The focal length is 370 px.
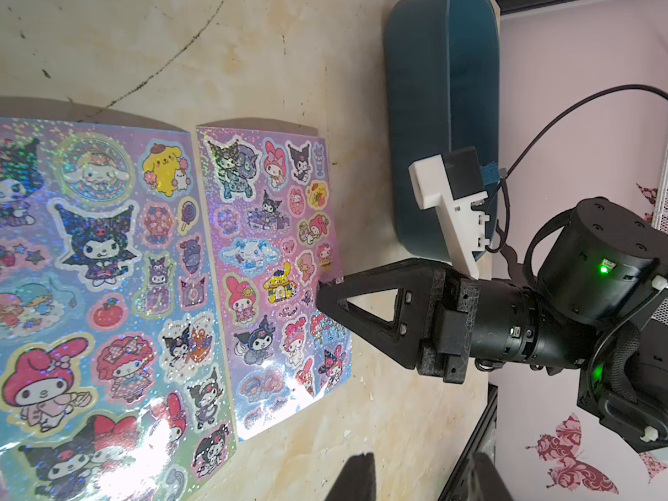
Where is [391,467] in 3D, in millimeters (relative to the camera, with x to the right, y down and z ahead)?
(65, 223, 391)

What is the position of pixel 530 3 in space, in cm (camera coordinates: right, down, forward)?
(34.7, -40.8, 60.9)

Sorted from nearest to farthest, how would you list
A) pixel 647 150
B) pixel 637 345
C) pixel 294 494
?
pixel 637 345 < pixel 294 494 < pixel 647 150

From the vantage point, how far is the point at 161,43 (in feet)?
0.619

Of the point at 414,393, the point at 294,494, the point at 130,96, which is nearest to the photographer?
the point at 130,96

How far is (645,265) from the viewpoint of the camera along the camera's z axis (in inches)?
7.25

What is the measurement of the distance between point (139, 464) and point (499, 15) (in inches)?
31.08

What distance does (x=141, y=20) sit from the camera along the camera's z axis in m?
0.181

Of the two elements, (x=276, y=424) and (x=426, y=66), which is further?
(x=426, y=66)

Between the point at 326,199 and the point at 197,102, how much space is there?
101 mm

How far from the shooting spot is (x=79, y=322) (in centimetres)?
16.6

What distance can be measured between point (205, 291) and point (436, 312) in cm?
13.3

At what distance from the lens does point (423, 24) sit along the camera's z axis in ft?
0.932

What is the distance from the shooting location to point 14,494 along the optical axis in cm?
15.6

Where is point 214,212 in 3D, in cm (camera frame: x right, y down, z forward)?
(-5.8, -1.8, 20.9)

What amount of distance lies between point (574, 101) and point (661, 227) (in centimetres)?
26.2

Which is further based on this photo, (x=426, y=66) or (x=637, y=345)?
(x=426, y=66)

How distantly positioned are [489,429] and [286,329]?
2.251 feet

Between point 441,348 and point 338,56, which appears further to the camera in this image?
point 338,56

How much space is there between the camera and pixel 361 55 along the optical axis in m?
0.303

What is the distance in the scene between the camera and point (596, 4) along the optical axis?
0.569 m

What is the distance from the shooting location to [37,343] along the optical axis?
0.519 feet

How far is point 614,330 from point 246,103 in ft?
0.862
